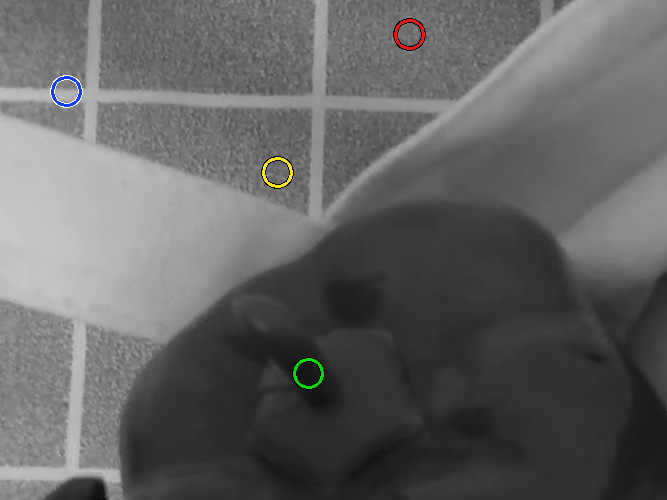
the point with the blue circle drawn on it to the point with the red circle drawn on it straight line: 7 cm.
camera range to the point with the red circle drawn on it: 22 cm.
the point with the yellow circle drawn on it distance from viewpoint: 21 cm.
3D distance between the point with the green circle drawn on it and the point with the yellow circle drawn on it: 12 cm.
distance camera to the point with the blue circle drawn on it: 22 cm.
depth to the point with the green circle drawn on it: 9 cm.
